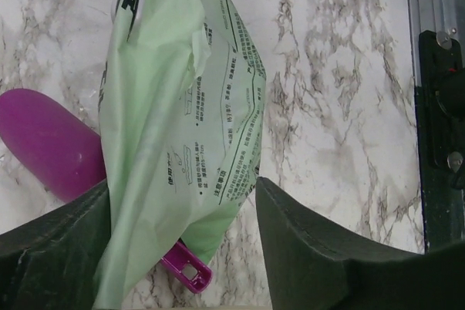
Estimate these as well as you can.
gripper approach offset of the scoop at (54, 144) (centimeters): 8
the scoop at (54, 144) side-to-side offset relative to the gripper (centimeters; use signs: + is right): -11
